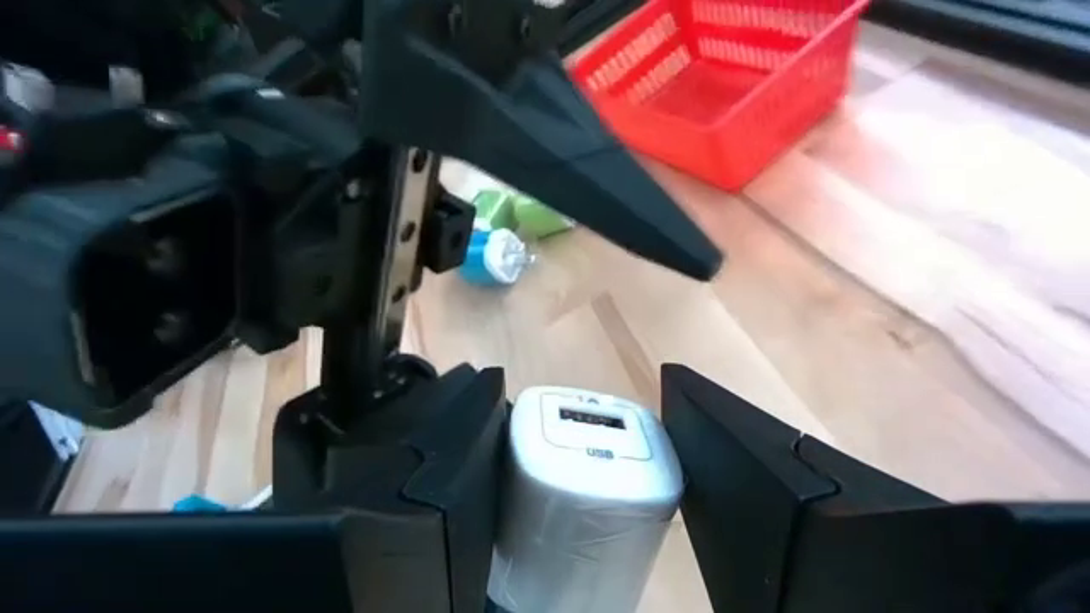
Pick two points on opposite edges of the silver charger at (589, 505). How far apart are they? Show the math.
Physical size ≈ 2.7 cm
Edge pixels: (503, 494), (673, 517)
Apparent size = √((673 − 503)² + (517 − 494)²) = 172 px
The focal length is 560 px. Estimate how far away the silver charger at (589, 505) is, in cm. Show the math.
Distance = focal length × physical size / apparent size = 560 × 2.7 / 172 = 8.8 cm
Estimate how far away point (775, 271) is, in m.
0.266
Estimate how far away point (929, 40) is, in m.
0.308
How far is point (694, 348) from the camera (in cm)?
26.2
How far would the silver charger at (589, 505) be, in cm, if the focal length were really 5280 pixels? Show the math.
Distance = focal length × physical size / apparent size = 5280 × 2.7 / 172 = 82.9 cm
